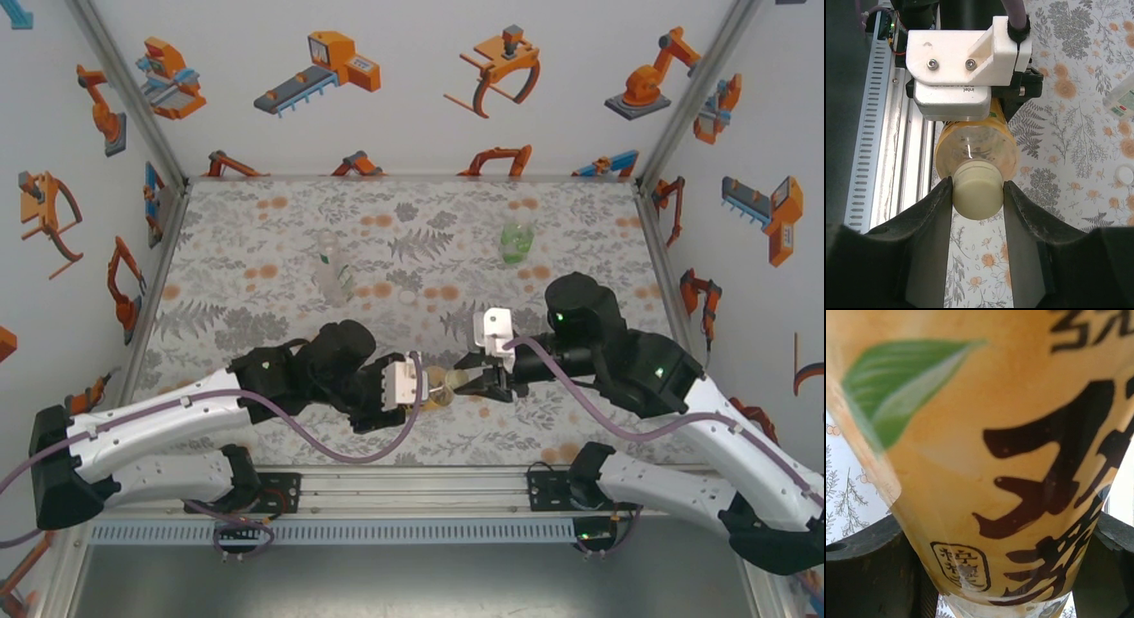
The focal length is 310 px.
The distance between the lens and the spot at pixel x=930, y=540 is 73 millimeters.
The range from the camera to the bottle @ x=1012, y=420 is 47 millimeters.
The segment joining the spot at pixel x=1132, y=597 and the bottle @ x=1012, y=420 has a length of 48 millimeters.
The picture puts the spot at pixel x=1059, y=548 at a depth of 75 millimeters.
